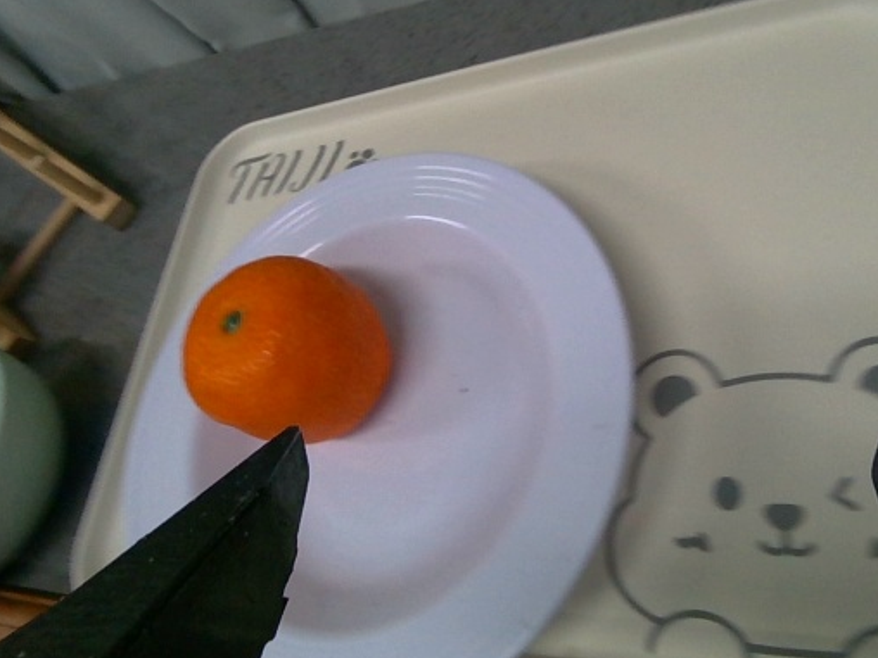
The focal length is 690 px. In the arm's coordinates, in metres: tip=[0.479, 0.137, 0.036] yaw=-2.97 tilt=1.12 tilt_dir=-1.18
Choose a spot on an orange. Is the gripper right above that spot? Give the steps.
Orange: pixel (286, 342)
Spot straight below the gripper: (728, 587)
Error right in the picture ≈ -0.131 m
Error up in the picture ≈ 0.076 m
Picture right, in the arm's axes = (cos(yaw), sin(yaw)) = (cos(-2.97), sin(-2.97)) = (-0.985, -0.171)
Picture up, in the arm's axes = (-sin(yaw), cos(yaw)) = (0.171, -0.985)
Move = error right × picture right + error up × picture up = -0.131 × (-0.985, -0.171) + 0.076 × (0.171, -0.985) = (0.142, -0.052) m
New position = tip + move = (0.479, 0.137) + (0.142, -0.052) = (0.621, 0.085) m
Distance to move = √(0.142² + (-0.052)²) = 0.151 m
Lined up (within 0.02 m)? 0.151 ≥ 0.02, so no
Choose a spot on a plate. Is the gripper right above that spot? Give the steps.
Plate: pixel (455, 517)
Spot straight below the gripper: (728, 587)
Error right in the picture ≈ -0.095 m
Error up in the picture ≈ 0.028 m
Picture right, in the arm's axes = (cos(yaw), sin(yaw)) = (cos(-2.97), sin(-2.97)) = (-0.985, -0.171)
Picture up, in the arm's axes = (-sin(yaw), cos(yaw)) = (0.171, -0.985)
Move = error right × picture right + error up × picture up = -0.095 × (-0.985, -0.171) + 0.028 × (0.171, -0.985) = (0.098, -0.011) m
New position = tip + move = (0.479, 0.137) + (0.098, -0.011) = (0.577, 0.126) m
Distance to move = √(0.098² + (-0.011)²) = 0.099 m
Lined up (within 0.02 m)? 0.099 ≥ 0.02, so no
